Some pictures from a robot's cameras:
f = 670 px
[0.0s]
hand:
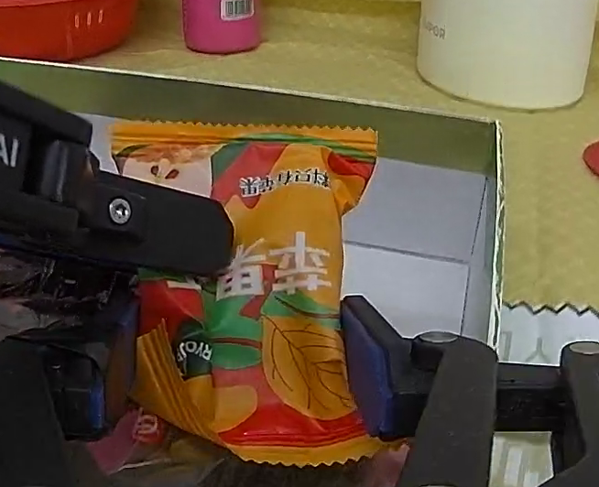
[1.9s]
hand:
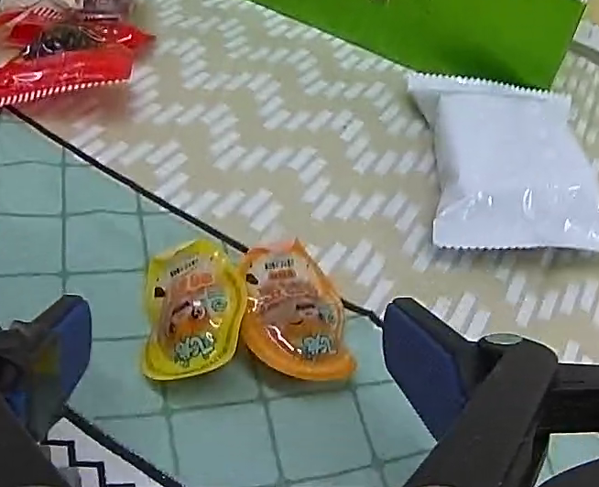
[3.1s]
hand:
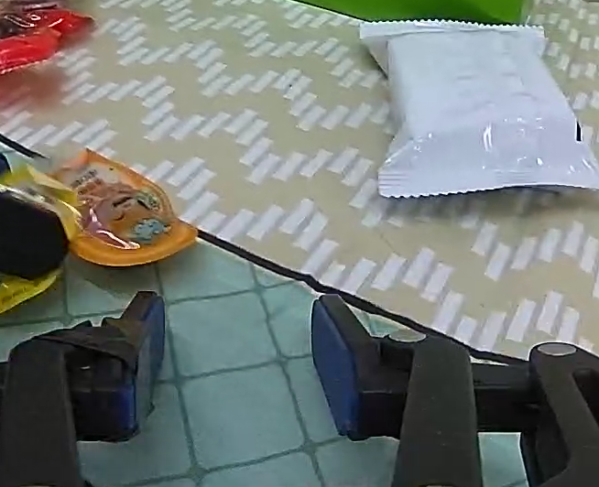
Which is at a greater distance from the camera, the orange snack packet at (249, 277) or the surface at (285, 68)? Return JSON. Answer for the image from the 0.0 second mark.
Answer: {"result": "surface at (285, 68)"}
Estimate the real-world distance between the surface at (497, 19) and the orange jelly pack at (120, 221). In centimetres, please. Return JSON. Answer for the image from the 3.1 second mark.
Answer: {"result_cm": 19.3}
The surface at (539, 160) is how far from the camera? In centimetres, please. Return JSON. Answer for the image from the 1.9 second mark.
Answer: {"result_cm": 25.4}
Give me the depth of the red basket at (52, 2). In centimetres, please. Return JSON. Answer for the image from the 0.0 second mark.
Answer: {"result_cm": 44.8}
